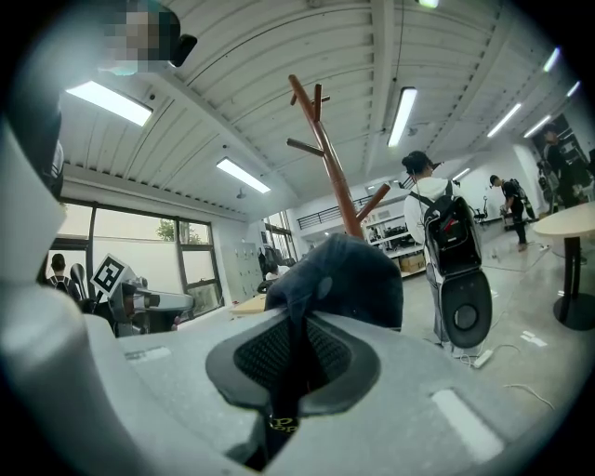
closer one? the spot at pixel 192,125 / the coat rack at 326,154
coat rack at 326,154

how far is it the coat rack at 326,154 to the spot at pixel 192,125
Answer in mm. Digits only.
2018

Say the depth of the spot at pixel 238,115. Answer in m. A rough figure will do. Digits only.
1.31

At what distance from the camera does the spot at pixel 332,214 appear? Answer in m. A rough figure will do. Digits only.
5.47

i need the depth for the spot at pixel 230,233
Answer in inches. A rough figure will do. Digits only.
146

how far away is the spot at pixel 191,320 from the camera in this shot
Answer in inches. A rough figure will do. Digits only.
85

